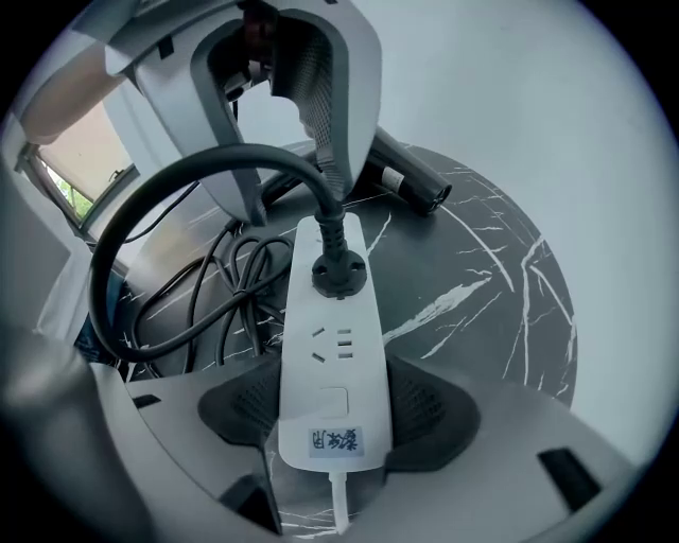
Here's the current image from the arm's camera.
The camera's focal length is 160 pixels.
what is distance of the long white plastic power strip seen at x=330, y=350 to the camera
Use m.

roughly 0.087 metres

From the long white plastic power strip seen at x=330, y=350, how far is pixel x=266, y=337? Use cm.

roughly 6.6 centimetres

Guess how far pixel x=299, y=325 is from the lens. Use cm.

roughly 9.5 centimetres

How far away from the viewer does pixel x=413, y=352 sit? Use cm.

roughly 11.1 centimetres

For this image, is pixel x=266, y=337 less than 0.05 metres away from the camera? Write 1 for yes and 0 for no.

0

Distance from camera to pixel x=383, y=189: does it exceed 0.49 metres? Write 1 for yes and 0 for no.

0

